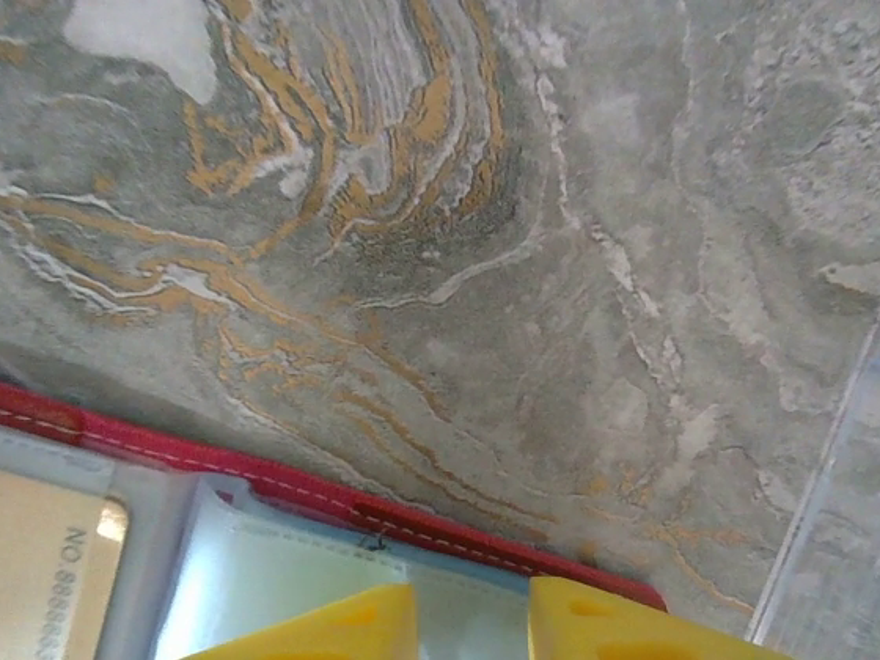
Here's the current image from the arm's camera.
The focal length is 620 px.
end effector tip to the pale card at column 278, row 583 distance (cm): 3
